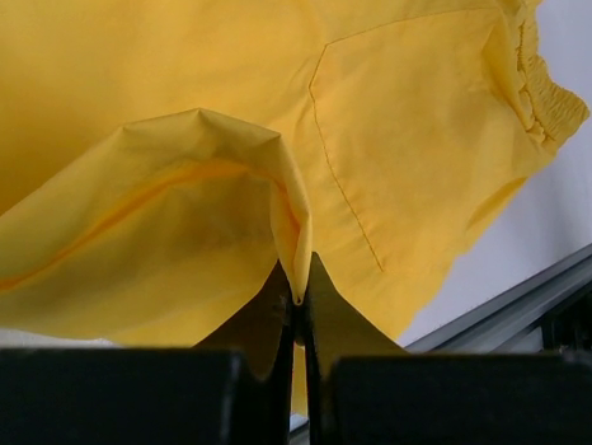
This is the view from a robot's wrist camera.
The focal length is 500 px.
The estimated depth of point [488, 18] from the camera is 34.5 centimeters.
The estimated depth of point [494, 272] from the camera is 39.9 centimeters.
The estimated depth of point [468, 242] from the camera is 36.6 centimeters.
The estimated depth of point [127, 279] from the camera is 18.0 centimeters.
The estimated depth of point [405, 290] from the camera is 30.0 centimeters.
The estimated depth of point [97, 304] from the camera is 17.4 centimeters.
